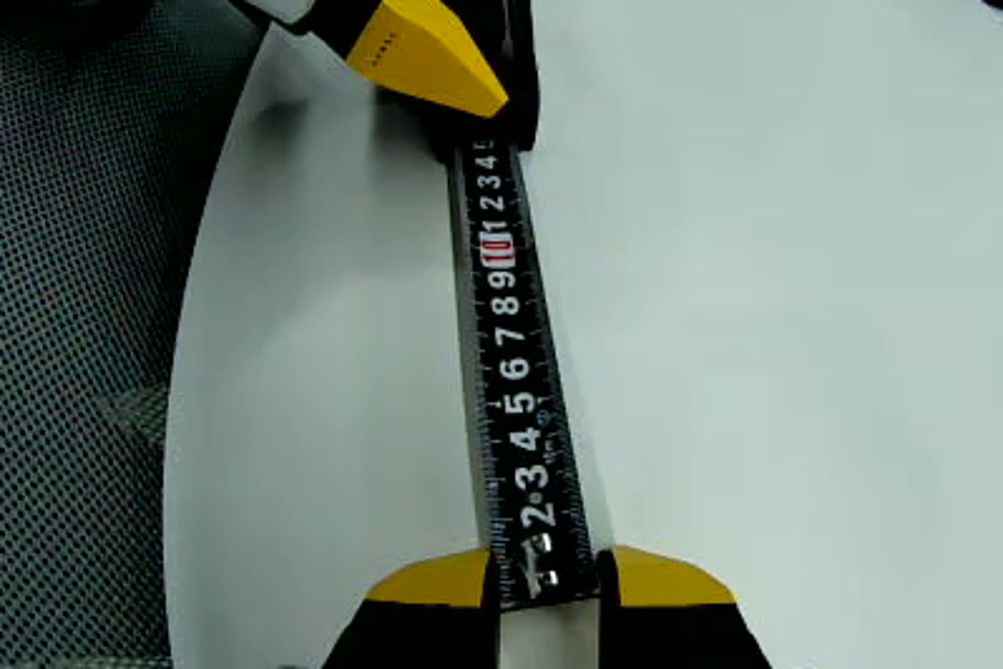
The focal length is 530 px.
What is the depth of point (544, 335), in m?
0.14
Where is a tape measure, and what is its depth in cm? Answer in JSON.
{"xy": [541, 552], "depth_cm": 10.6}
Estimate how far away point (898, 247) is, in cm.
16.5
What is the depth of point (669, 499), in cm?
13.1
